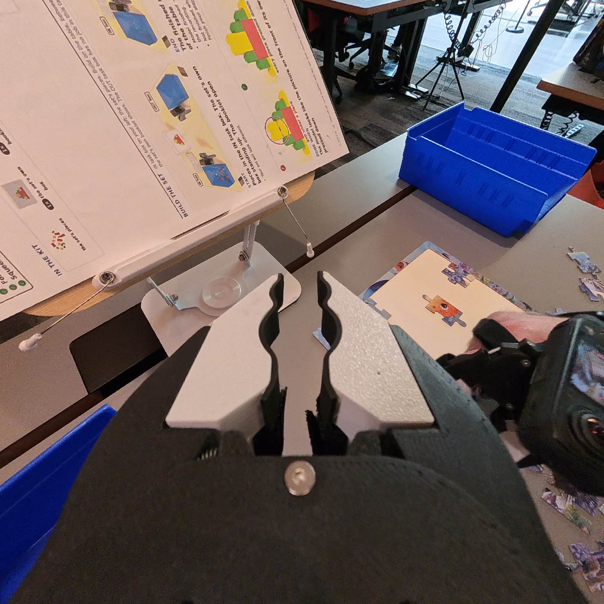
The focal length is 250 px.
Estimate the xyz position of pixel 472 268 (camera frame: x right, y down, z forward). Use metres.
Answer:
(0.307, -0.060, 0.455)

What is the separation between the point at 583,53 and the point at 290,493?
87.46 inches

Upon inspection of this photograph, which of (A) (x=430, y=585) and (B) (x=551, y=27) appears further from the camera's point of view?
(B) (x=551, y=27)

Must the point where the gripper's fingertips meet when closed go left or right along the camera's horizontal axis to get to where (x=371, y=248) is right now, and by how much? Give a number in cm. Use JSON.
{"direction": "right", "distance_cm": 13.2}

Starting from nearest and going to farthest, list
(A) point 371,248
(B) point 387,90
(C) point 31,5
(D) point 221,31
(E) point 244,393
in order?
(E) point 244,393 < (C) point 31,5 < (D) point 221,31 < (A) point 371,248 < (B) point 387,90

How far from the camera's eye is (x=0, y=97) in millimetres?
189

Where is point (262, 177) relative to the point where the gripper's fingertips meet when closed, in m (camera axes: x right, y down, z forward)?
(-0.045, -0.126, 0.136)

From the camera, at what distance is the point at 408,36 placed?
2.341 metres

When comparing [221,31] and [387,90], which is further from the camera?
[387,90]

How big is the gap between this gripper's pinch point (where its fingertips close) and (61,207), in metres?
0.219

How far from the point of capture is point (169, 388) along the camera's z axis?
2.80 inches

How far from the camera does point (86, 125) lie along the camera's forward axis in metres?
0.213

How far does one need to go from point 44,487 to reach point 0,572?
0.111 m

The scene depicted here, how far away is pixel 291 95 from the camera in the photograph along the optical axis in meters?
0.294

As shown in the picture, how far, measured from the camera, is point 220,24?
0.253 metres

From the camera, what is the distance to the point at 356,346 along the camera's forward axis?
0.085 m

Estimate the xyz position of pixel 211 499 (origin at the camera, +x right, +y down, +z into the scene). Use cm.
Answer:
(-1.6, 3.6, 4.6)

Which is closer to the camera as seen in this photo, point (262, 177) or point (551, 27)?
point (262, 177)

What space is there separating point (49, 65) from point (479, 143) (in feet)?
2.474

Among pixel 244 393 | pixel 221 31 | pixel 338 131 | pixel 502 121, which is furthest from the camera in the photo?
pixel 502 121

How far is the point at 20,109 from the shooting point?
7.67 inches

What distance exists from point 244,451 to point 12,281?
26.9 centimetres

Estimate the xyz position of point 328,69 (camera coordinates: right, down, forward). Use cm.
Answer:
(21.2, -184.6, 201.6)

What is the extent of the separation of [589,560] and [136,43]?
2.140 ft

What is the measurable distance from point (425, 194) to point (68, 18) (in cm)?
58.9

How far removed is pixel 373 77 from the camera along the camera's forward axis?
103.37 inches

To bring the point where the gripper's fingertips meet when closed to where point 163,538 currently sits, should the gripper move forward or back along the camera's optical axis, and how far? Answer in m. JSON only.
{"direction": "back", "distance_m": 0.110}
